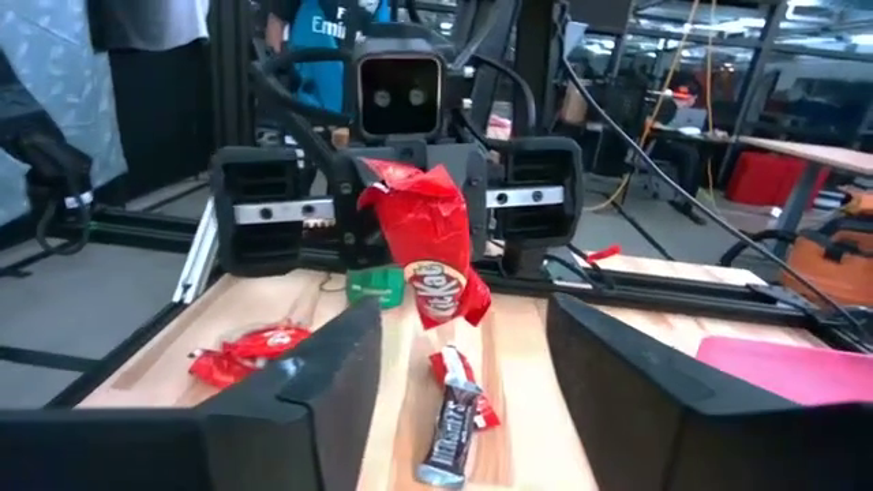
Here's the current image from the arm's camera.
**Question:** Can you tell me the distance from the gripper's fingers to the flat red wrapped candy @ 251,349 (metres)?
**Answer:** 0.312

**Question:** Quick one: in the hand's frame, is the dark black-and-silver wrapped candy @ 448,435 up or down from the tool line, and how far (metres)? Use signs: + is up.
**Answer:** -0.185

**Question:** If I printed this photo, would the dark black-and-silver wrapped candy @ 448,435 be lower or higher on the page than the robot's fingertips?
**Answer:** lower

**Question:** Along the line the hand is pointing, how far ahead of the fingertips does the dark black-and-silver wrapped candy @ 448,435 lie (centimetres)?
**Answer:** 15.3

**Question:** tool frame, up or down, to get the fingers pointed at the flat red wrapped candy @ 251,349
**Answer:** down

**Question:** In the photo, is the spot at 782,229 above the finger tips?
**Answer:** yes

